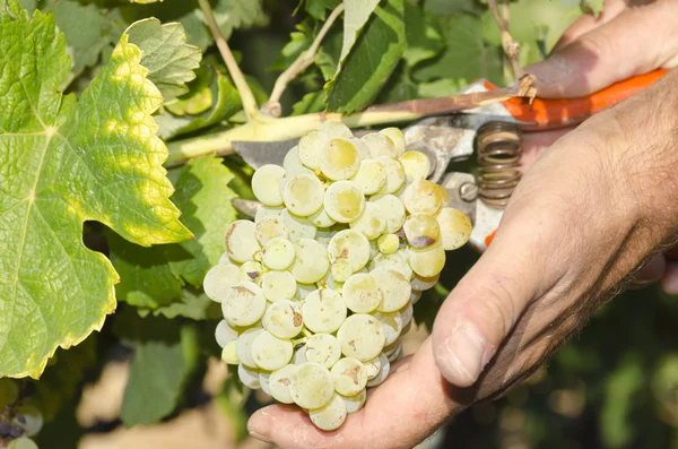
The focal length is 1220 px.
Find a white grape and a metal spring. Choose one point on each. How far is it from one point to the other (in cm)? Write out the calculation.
White grape: pixel (361, 337), depth ≈ 36.4 cm
Metal spring: pixel (497, 162), depth ≈ 42.8 cm
Offset across the image ≈ 7.4 cm
Depth offset = 42.8 - 36.4 = 6.4 cm
Straight-line distance = √(offset across the image² + depth offset²) = √(7.4² + 6.4²) = 9.8 cm
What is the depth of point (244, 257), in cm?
37.8
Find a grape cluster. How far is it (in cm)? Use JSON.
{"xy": [331, 269], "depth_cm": 37.0}
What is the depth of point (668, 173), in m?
0.404
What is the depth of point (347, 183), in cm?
36.9
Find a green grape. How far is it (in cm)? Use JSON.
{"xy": [311, 386], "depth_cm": 36.1}
